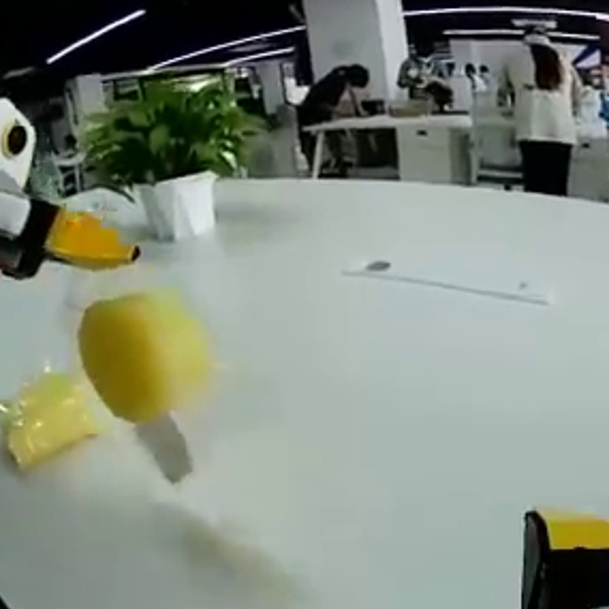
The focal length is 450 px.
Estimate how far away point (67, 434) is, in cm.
37.2
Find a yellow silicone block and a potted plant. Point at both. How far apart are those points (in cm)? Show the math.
Yellow silicone block: pixel (142, 347), depth ≈ 21.9 cm
Potted plant: pixel (161, 144), depth ≈ 73.4 cm
Offset in the image plane ≈ 34.5 cm
Depth offset = 73.4 − 21.9 = 51.5 cm
Distance = √(offset in the image plane² + depth offset²) = √(34.5² + 51.5²) = 62.0 cm
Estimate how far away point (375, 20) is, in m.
4.288
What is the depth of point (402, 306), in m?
0.529
